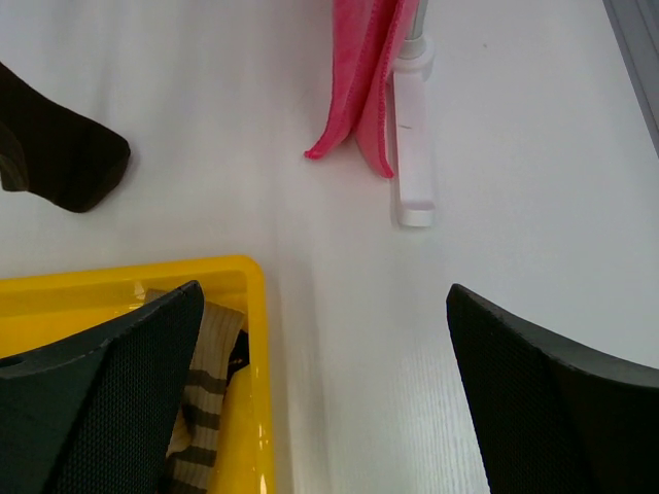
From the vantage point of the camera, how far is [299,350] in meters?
0.327

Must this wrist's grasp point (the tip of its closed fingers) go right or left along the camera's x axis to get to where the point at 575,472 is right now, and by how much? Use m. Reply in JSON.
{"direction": "right", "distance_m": 0.048}

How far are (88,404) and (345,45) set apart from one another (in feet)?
1.331

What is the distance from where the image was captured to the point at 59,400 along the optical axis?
7.2 centimetres

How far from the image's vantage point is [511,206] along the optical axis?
36.4 cm

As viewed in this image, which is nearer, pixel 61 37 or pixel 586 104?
pixel 586 104

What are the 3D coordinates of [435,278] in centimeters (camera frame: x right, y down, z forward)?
(8.9, 2.7, 34.4)

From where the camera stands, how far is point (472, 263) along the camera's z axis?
348mm

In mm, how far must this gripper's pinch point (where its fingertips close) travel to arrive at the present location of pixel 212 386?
176

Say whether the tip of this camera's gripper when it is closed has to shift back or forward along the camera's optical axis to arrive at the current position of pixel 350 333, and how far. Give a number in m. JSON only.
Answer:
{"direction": "forward", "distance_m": 0.181}

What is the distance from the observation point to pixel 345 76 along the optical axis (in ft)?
1.288

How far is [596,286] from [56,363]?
38.5cm

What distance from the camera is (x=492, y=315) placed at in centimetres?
11.3

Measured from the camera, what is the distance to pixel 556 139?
38.6 centimetres

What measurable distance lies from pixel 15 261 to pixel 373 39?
0.351 metres

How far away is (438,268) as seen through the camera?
347 mm

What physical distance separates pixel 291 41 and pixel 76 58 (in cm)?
22.8

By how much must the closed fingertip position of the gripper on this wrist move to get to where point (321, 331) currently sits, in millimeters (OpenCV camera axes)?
(-5, 52, 182)

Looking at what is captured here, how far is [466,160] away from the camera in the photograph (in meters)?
0.379

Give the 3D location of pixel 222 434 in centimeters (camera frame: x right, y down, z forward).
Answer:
(-8.1, 14.2, 30.2)

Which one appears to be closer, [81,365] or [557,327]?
[81,365]

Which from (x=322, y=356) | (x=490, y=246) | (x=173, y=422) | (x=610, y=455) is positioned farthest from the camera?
(x=490, y=246)

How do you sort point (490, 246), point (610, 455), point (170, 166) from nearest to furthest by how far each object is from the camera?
point (610, 455) < point (490, 246) < point (170, 166)

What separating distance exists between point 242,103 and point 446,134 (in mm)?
203

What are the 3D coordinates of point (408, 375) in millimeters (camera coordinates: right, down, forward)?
(62, 102, 320)

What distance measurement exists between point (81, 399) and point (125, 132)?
377 mm

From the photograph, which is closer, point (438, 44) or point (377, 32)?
point (377, 32)
